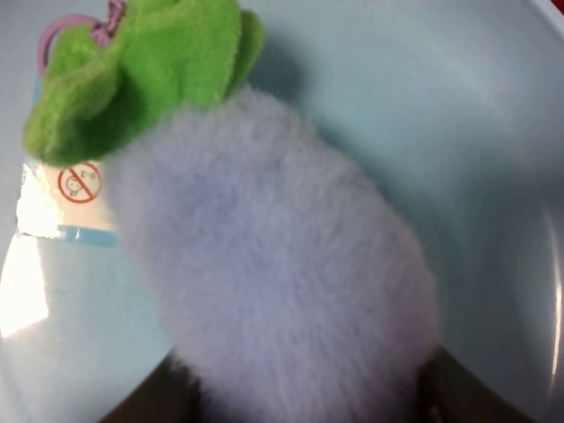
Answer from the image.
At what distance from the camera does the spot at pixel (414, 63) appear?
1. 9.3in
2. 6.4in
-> 2
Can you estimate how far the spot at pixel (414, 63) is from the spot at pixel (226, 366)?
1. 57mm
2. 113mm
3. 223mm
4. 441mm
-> 2
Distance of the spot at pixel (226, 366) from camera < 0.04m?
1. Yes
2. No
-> 2
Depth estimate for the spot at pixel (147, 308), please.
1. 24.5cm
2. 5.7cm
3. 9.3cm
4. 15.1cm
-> 4
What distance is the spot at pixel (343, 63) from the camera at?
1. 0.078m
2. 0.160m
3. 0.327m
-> 2
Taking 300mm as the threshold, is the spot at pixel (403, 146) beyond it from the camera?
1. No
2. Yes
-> 1
